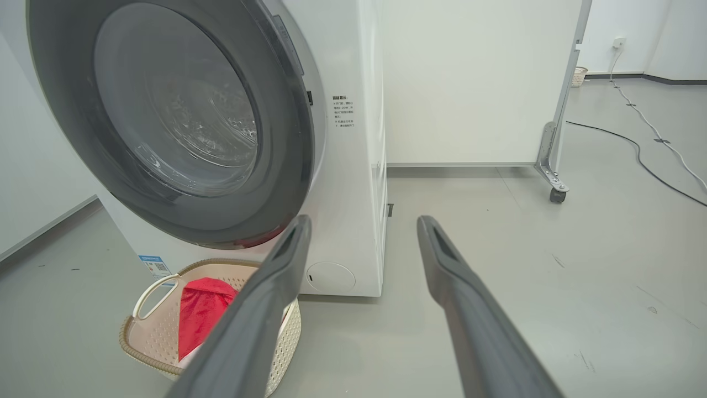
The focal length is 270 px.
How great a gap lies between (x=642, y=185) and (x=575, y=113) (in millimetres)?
893

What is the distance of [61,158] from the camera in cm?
88.1

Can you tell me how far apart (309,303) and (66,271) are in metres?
0.799

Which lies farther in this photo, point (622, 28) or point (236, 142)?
point (622, 28)

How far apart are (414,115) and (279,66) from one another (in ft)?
2.319

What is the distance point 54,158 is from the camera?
86.8 centimetres

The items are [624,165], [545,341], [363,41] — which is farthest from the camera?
[624,165]

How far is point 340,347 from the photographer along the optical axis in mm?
524

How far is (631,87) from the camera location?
2030mm

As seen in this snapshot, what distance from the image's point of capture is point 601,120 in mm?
1480

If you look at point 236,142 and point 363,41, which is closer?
point 363,41

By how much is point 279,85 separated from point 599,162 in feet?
4.369

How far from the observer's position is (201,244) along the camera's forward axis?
50.2 centimetres

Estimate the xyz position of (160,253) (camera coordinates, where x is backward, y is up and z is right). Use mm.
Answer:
(-600, -124, -427)

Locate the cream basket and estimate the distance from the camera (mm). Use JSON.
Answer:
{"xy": [143, 332], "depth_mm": 463}

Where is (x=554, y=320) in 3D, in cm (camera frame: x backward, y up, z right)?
(-53.5, -24.8, 40.8)

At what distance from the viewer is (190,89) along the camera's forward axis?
0.440 metres

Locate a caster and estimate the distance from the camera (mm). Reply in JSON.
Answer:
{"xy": [555, 194], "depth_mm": 862}

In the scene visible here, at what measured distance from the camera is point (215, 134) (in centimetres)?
48.4
